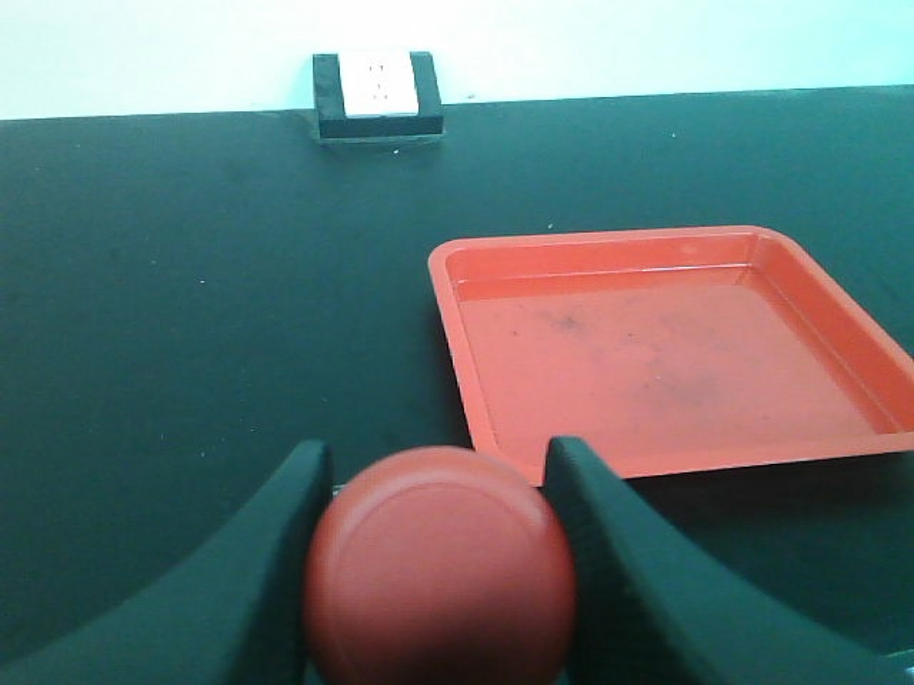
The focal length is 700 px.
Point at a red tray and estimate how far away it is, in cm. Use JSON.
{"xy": [683, 348], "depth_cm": 55.5}
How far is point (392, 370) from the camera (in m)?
0.52
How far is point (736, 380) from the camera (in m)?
0.53
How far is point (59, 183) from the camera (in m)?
0.72
